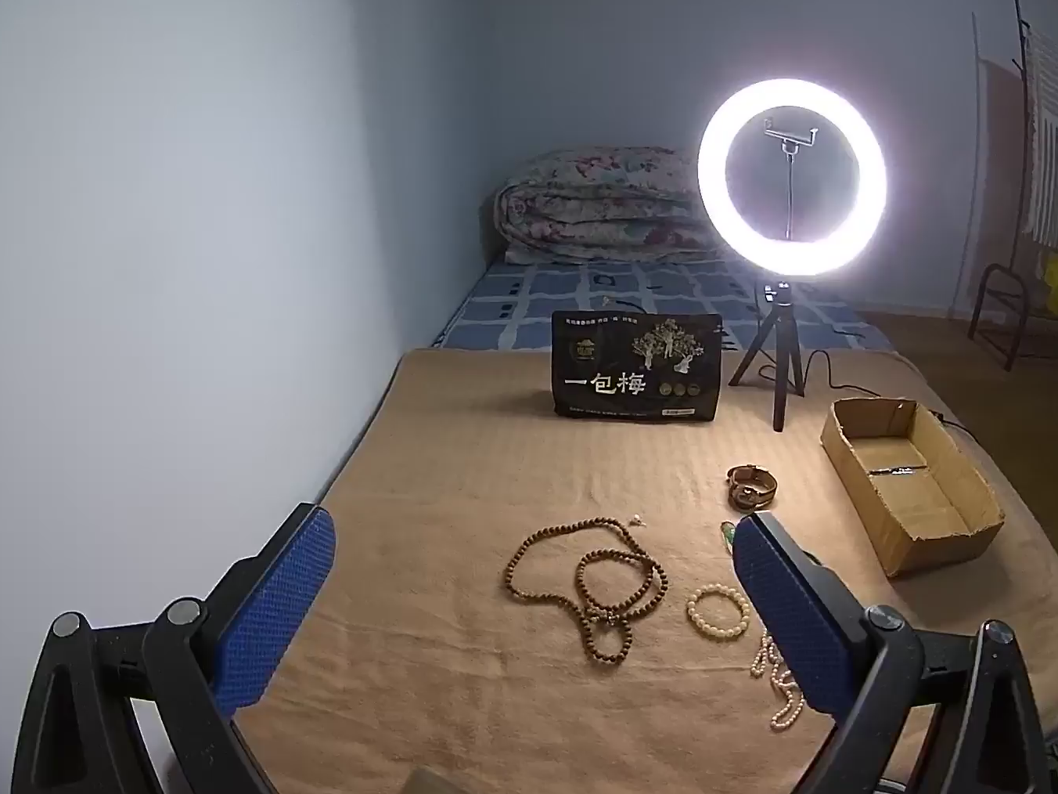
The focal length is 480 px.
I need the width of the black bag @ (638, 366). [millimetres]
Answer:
about 147 millimetres
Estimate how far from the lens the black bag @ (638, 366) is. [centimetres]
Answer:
about 65.0 centimetres
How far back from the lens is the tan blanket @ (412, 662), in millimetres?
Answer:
about 361 millimetres
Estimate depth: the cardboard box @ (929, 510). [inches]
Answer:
about 16.5 inches
